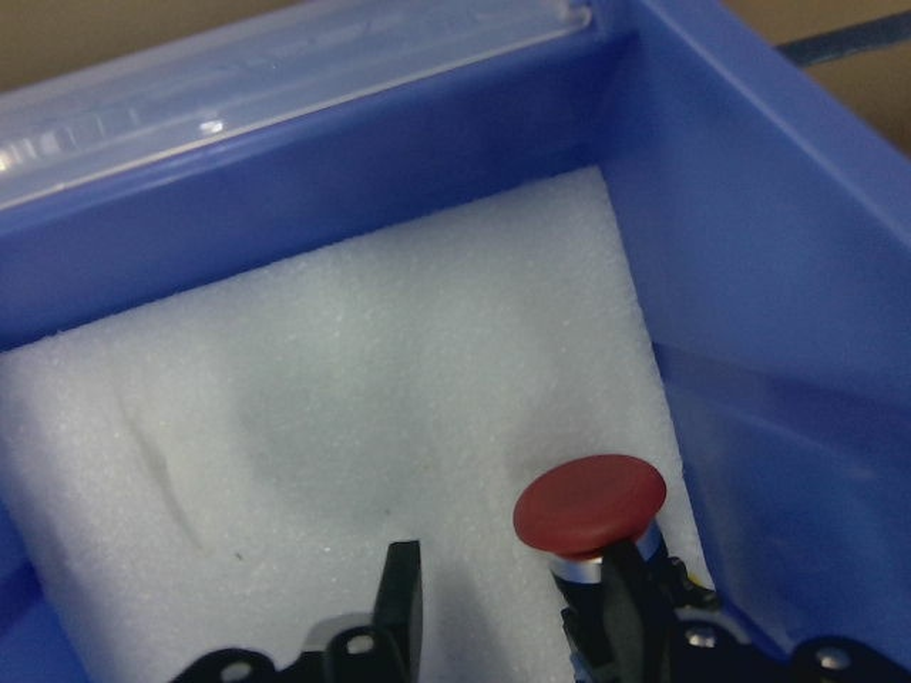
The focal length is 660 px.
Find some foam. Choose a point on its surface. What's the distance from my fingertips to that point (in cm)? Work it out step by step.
Where the fingertips would meet: at (510, 581), depth ~ 16.0 cm
Foam: at (222, 447), depth ~ 17.3 cm
Forward = object depth - fingertip depth = 17.3 - 16.0 = 1.3 cm
Right of the fingertips ~ -7.4 cm
Down from the fingertips ~ -3.0 cm
Total distance = sqrt(forward**2 + right**2 + down**2) = sqrt(1.3**2 + (-7.4)**2 + (-3.0)**2) = 8.1 cm
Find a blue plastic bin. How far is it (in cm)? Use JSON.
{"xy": [763, 207], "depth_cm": 11.4}
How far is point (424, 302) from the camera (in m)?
0.175
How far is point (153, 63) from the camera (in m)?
0.138
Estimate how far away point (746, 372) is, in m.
0.140
